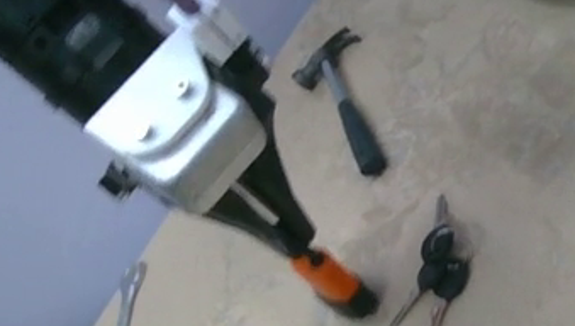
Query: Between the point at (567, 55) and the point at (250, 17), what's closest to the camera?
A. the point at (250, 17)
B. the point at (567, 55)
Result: B
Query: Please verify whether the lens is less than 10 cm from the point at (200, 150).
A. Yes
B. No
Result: B
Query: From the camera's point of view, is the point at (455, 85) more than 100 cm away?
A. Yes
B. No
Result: B
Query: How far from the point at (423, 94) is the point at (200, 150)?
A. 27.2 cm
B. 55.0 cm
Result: A
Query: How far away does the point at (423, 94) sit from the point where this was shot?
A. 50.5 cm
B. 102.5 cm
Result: A
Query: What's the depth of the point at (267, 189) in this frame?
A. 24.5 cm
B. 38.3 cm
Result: B
